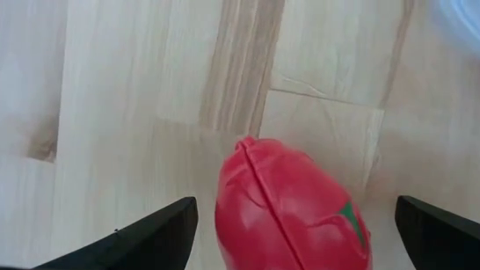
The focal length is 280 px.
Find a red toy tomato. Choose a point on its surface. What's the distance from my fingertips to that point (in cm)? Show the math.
Where the fingertips would meet: at (295, 208), depth ≈ 10.9 cm
Red toy tomato: at (294, 234), depth ≈ 7.6 cm
Ahead = object depth - fingertip depth = 7.6 - 10.9 = -3.3 cm
Right of the fingertips ≈ -0.4 cm
Down from the fingertips ≈ 0.1 cm
Straight-line distance = sqrt(ahead^2 + right^2 + down^2) = sqrt((-3.3)^2 + (-0.4)^2 + 0.1^2) = 3.3 cm
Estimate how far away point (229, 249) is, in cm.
8.4
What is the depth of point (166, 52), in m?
0.119
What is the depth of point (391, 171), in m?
0.113
